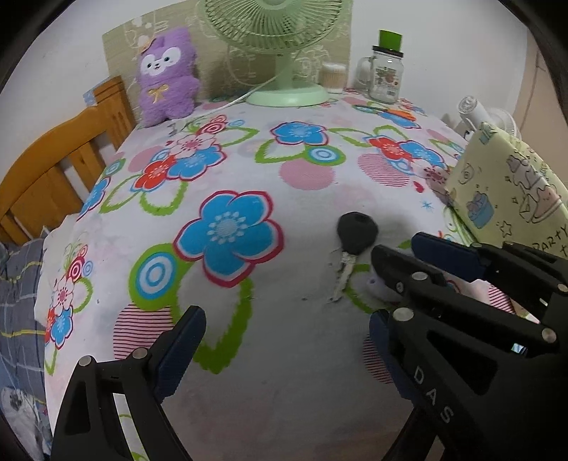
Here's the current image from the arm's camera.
> depth check: the spot at pixel (298, 162) vs the spot at pixel (295, 394), which is farther
the spot at pixel (298, 162)
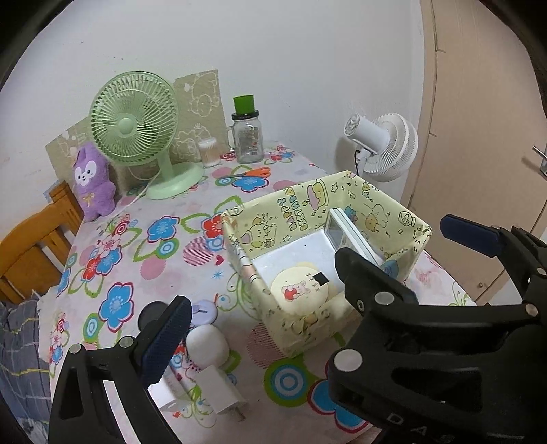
> depth check: the spot at pixel (120, 229) vs the spot at pixel (204, 314), which is farther
the spot at pixel (120, 229)
